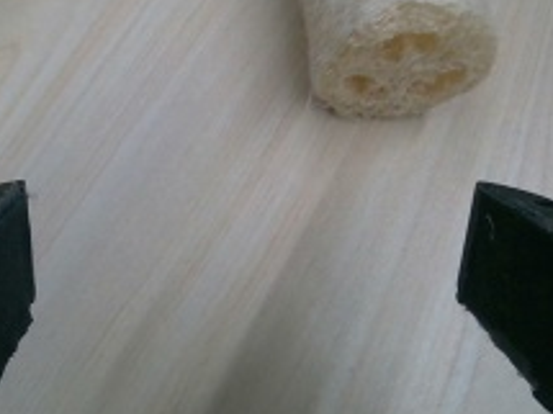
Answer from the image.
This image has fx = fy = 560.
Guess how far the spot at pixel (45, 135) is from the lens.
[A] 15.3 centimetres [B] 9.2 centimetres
A
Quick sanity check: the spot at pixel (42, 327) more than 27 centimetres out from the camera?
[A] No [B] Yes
A
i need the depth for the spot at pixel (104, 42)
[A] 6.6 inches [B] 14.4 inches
A
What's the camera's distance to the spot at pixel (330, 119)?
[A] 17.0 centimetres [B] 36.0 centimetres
A
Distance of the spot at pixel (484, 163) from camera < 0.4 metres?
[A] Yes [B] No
A
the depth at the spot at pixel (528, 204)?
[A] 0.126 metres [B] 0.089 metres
B
